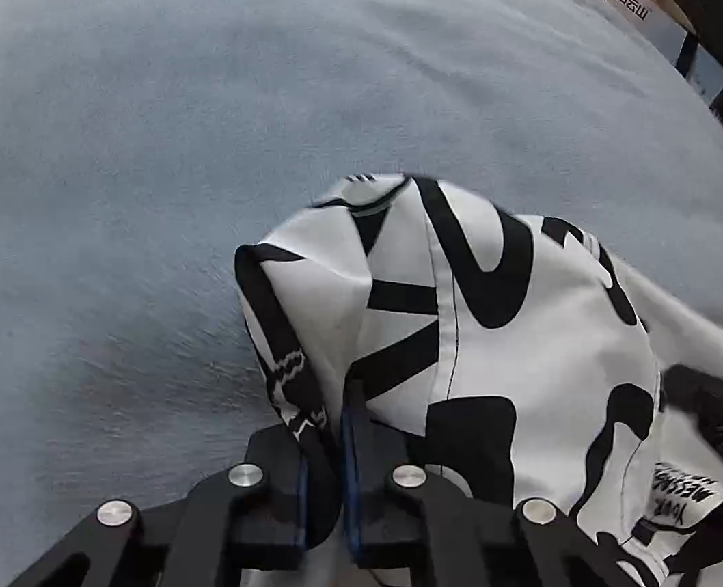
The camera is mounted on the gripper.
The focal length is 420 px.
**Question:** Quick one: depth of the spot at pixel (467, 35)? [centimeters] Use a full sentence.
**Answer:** Measured from the camera, the spot at pixel (467, 35) is 21.8 cm away.

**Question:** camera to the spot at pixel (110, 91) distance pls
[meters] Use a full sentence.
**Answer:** Seen from the camera, the spot at pixel (110, 91) lies at a depth of 0.142 m.

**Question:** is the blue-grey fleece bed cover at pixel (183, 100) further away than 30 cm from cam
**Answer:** No.

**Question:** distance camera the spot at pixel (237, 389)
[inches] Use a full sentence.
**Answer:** Along the camera's viewing axis, the spot at pixel (237, 389) is 4.4 in out.

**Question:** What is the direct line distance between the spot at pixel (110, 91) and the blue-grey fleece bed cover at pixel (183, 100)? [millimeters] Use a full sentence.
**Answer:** The distance of the spot at pixel (110, 91) from the blue-grey fleece bed cover at pixel (183, 100) is about 36 mm.

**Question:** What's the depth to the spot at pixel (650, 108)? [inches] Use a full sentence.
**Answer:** The range from the camera to the spot at pixel (650, 108) is 10.4 in.

